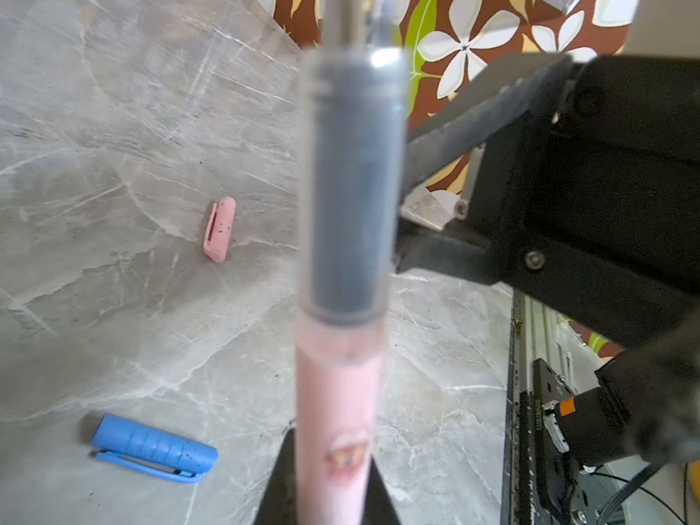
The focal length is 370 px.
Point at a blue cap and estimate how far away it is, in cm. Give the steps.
Pixel: (132, 445)
Edge pixels: (95, 434), (209, 469)
Span in pixels = √((209 - 95)² + (469 - 434)²) = 119 px
Actual span ≈ 5.5 cm
Depth = focal length × actual span / span in pixels = 370 × 5.5 / 119 = 17.1 cm
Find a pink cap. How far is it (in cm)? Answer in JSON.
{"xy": [219, 227], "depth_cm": 28.0}
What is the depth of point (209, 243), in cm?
27.2
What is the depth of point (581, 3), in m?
0.506
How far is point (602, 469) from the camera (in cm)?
40.8
